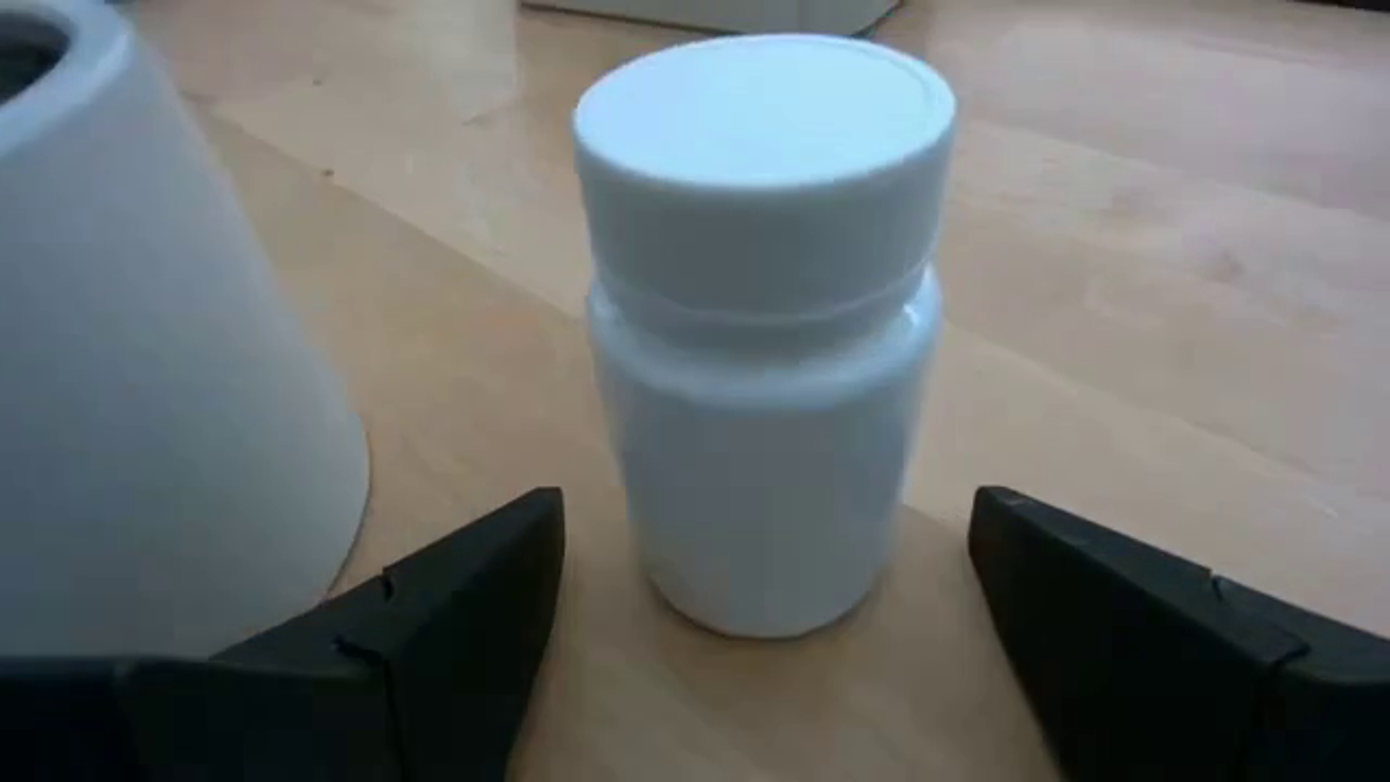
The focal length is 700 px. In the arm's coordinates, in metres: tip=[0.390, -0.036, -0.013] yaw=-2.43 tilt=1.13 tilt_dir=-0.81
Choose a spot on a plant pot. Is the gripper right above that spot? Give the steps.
Plant pot: at (153, 372)
Spot straight below the gripper: (764, 514)
Offset right in the picture: about -0.070 m
Offset up in the picture: about -0.004 m
Picture right, in the arm's axes = (cos(yaw), sin(yaw)) = (cos(-2.43), sin(-2.43)) = (-0.757, -0.653)
Picture up, in the arm's axes = (-sin(yaw), cos(yaw)) = (0.653, -0.757)
Move = offset right * picture right + offset up * picture up = -0.070 * (-0.757, -0.653) + (-0.004) * (0.653, -0.757) = (0.050, 0.049) m
New position = tip + move = (0.390, -0.036) + (0.050, 0.049) = (0.440, 0.013) m
Distance to move = sqrt(0.050^2 + 0.049^2) = 0.070 m
Lined up (within 0.02 m)? 0.070 >= 0.02, so no
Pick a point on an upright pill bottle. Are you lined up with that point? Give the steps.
Upright pill bottle: at (761, 326)
Spot straight below the gripper: (764, 514)
Offset right in the picture: about 0.000 m
Offset up in the picture: about -0.017 m (measured in the arm's xy plane; from this camera angle, the point appears above the landing spot)
Picture right, in the arm's axes = (cos(yaw), sin(yaw)) = (cos(-2.43), sin(-2.43)) = (-0.757, -0.653)
Picture up, in the arm's axes = (-sin(yaw), cos(yaw)) = (0.653, -0.757)
Move = offset right * picture right + offset up * picture up = 0.000 * (-0.757, -0.653) + (-0.017) * (0.653, -0.757) = (-0.011, 0.013) m
New position = tip + move = (0.390, -0.036) + (-0.011, 0.013) = (0.379, -0.023) m
Distance to move = sqrt((-0.011)^2 + 0.013^2) = 0.017 m
Lined up (within 0.02 m)? 0.017 < 0.02, so yes
